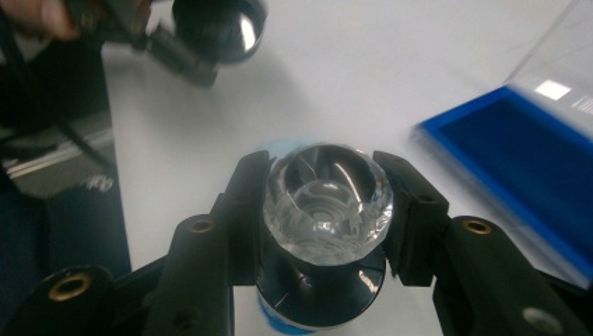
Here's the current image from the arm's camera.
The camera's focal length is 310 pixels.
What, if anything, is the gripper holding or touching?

The gripper is holding a clear, faceted, knob-like object with a dark, glossy round base between its black jaws.

Find out if point x=388, y=161 is farther than 13 cm from the camera
Reply YES or NO.

NO.

how far away is point x=562, y=151 from the camera in this shot
Use cm. No need to be exact.

Estimated at 19 cm.

From where this photo was taken, how far away is the spot at pixel x=325, y=203? Use cm. No need to be exact.

It's roughly 8 cm from the lens.

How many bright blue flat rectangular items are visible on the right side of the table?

One blue item

Let me know the depth of point x=113, y=230. Use cm. No need to be exact.

Roughly 24 cm.

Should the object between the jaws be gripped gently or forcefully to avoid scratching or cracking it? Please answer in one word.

Gently

